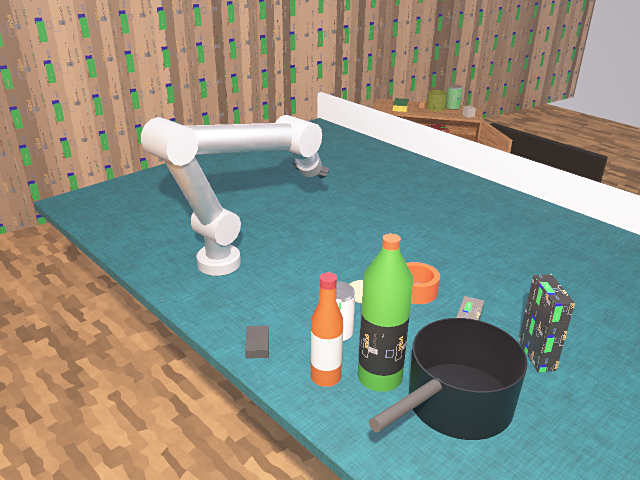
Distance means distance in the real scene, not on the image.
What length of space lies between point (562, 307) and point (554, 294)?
0.100 feet

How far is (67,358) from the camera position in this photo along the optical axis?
2.554 metres

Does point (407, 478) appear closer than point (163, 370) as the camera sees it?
Yes

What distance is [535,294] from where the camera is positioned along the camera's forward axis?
1.202 metres

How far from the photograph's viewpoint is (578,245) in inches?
64.70

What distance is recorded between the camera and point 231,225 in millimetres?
1453

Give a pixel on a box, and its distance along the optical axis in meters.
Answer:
(545, 322), 1.166 meters

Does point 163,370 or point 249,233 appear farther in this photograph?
point 163,370

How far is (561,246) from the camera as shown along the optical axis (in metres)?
1.637

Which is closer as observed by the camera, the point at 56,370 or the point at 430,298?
the point at 430,298

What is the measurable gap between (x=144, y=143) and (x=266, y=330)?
1.533 feet

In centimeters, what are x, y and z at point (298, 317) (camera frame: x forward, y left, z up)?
(135.3, 4.8, -17.2)

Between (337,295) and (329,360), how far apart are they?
0.501ft

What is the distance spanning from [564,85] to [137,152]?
405.1 cm

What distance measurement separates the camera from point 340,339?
1126mm

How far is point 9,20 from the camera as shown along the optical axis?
3.017 meters

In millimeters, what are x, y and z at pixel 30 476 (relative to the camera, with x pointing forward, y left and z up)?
(2046, 970, -792)

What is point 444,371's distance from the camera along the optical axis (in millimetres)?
1203
